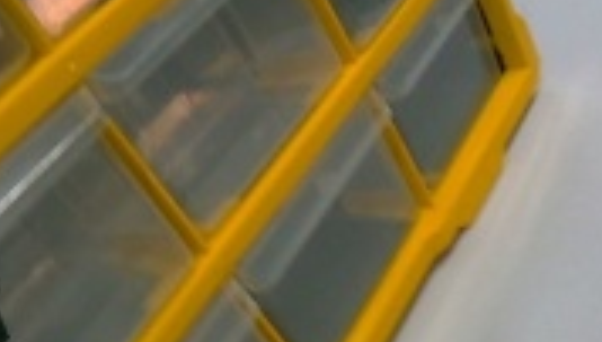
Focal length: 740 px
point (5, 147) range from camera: 22.5 centimeters.
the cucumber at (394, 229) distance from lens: Not in the image.
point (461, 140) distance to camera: 42.1 centimeters.
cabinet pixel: (211, 242)
